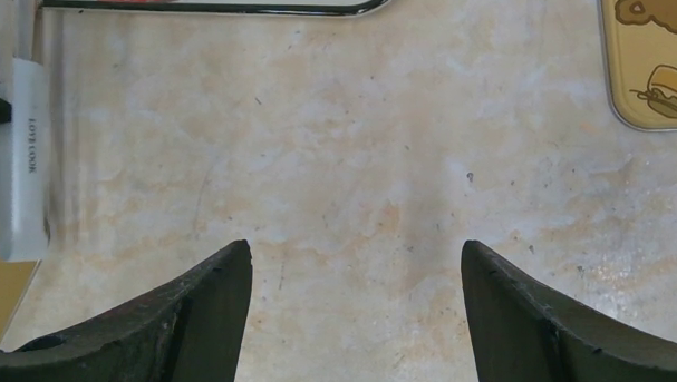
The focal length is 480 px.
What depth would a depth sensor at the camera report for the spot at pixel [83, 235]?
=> 37.8 centimeters
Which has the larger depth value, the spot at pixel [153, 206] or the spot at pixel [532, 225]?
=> The spot at pixel [153, 206]
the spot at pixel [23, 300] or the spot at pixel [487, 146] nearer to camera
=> The spot at pixel [487, 146]
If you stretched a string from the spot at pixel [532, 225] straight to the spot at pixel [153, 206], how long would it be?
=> 26.4 centimeters
